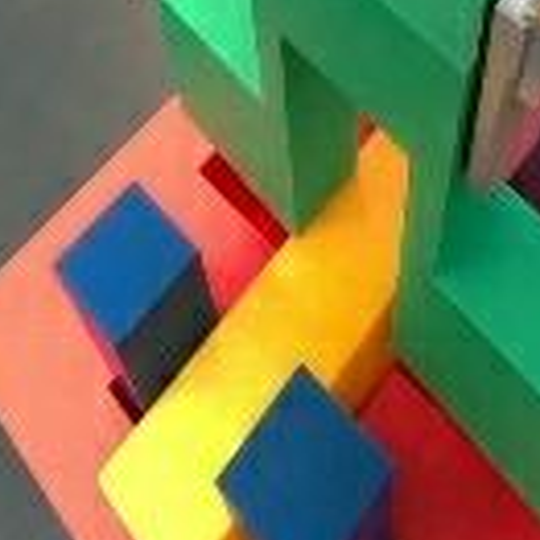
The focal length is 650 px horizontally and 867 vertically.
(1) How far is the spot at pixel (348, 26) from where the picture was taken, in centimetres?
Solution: 13.2 centimetres
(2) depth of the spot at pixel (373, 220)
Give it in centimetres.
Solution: 21.0 centimetres
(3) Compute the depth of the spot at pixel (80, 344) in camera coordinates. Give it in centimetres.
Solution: 24.1 centimetres
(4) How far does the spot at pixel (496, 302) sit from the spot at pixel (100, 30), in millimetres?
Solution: 306 millimetres
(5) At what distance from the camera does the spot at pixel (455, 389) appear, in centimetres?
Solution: 18.0 centimetres
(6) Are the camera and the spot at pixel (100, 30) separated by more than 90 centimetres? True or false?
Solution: False
